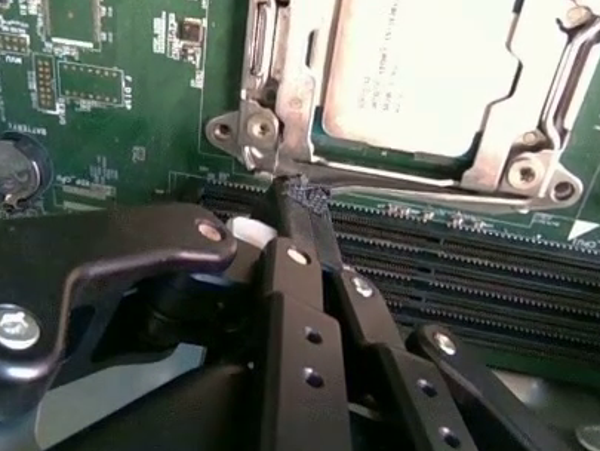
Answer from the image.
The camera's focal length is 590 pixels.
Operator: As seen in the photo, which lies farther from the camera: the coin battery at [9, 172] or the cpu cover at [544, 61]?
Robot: That's the coin battery.
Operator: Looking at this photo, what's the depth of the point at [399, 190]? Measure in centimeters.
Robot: 16.7 cm from the camera.
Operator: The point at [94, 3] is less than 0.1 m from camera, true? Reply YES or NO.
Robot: NO.
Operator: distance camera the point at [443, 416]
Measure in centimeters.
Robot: It's about 9.0 cm away.
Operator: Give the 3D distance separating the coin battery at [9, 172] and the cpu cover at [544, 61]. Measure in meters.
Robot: ~0.154 m
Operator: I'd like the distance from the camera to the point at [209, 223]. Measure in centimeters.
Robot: Close to 11.6 cm.
